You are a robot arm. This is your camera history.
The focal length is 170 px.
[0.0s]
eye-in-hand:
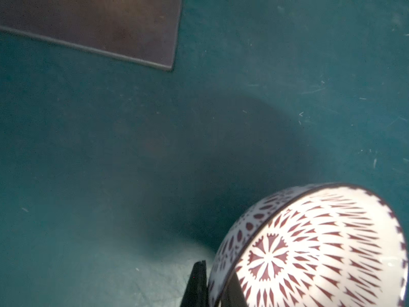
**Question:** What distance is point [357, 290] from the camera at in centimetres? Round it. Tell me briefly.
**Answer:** Somewhere near 10 cm.

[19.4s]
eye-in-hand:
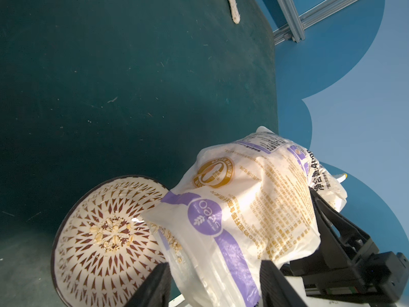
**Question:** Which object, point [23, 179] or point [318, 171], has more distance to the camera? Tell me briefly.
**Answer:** point [318, 171]

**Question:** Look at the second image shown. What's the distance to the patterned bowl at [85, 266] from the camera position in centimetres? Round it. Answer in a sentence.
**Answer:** The camera is 15 cm from the patterned bowl at [85, 266].

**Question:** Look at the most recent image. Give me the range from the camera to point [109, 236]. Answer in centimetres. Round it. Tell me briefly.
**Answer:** About 18 cm.

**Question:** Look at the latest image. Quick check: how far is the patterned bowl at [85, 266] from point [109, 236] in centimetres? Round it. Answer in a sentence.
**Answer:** They're about 3 cm apart.

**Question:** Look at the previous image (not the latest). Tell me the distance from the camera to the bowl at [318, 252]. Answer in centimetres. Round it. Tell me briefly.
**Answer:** Roughly 11 cm from the viewpoint.

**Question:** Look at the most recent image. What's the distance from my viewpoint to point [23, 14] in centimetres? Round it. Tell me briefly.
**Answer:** Estimated at 17 cm.

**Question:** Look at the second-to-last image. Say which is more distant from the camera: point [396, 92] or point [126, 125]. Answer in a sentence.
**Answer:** Point [396, 92] is the more distant one.

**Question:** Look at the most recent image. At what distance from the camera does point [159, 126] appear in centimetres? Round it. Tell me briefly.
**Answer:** Close to 25 cm.

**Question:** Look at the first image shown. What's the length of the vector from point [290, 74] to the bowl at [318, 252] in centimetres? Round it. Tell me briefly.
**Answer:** Roughly 13 cm.

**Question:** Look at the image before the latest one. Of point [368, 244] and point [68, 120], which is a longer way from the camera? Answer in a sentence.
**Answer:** The farther one is point [68, 120].

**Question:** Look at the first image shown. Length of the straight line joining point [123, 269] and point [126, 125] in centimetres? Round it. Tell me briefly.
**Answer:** Looks like 9 cm.

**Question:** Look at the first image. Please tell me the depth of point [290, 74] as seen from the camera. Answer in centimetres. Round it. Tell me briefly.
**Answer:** 15 cm from the camera.

